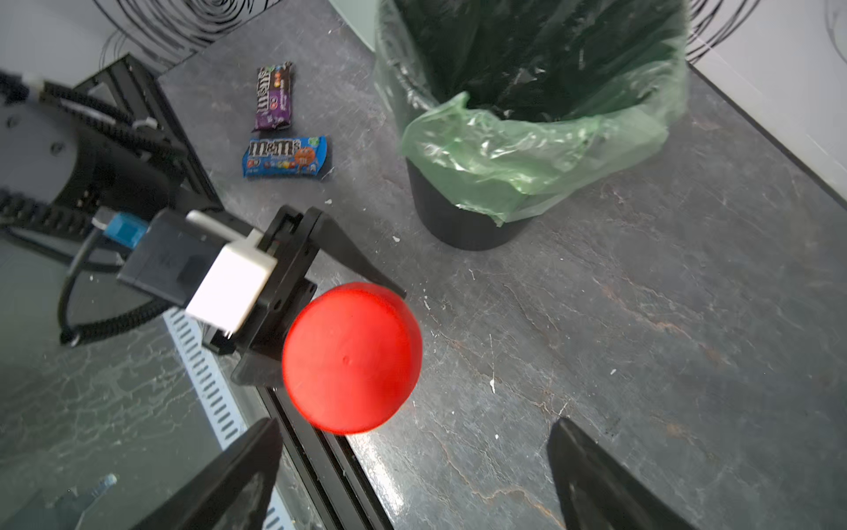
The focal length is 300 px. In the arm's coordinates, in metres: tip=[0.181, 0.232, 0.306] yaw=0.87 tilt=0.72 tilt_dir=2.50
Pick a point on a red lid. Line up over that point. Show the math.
Red lid: pixel (354, 346)
Going straight down, the gripper lands at: (427, 369)
Error right in the image ≈ -0.031 m
Error up in the image ≈ 0.025 m
Image right, in the arm's axes = (cos(yaw), sin(yaw)) = (cos(0.87), sin(0.87)) = (0.645, 0.764)
Image up, in the arm's axes = (-sin(yaw), cos(yaw)) = (-0.764, 0.645)
Move = error right · image right + error up · image up = -0.031 · (0.645, 0.764) + 0.025 · (-0.764, 0.645) = (-0.039, -0.008) m
Goal = tip + move = (0.181, 0.232) + (-0.039, -0.008) = (0.142, 0.224) m
Length of the move = √((-0.039)² + (-0.008)²) = 0.040 m
Lined up already (within 0.02 m)? 0.040 ≥ 0.02, so no
